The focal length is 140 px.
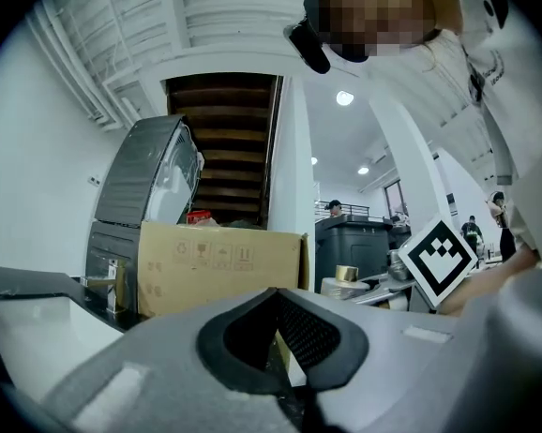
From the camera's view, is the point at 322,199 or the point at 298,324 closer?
the point at 298,324

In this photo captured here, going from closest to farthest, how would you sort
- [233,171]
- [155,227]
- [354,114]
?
[155,227] → [233,171] → [354,114]

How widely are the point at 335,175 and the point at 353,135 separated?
2288 millimetres

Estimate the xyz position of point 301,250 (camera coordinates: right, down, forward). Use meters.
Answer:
(0.094, 0.106, 0.422)

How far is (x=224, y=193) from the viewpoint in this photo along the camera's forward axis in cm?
204.8

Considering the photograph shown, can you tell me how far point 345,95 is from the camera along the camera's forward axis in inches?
115.72

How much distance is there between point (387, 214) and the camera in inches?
239.43

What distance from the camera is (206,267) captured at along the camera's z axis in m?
0.35

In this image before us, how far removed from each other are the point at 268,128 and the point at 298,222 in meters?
1.33

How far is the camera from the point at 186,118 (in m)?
0.84

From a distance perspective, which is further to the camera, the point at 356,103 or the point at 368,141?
the point at 368,141

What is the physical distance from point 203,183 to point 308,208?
189.1 cm

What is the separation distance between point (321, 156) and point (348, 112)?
6.858ft

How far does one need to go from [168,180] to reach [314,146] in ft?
17.92

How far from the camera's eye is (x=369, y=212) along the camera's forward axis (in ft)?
20.89

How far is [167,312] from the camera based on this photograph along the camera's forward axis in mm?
315

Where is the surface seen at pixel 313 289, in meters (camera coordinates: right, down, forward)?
(0.186, 0.319, 0.562)

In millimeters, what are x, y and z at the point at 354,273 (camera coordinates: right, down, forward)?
(116, 79, 170)

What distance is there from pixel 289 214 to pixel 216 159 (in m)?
1.41

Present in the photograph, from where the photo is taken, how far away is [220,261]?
1.181 ft

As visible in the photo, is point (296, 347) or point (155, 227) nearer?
point (296, 347)

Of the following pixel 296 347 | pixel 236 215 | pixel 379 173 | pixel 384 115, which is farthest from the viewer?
pixel 379 173

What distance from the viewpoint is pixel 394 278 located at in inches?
5.56
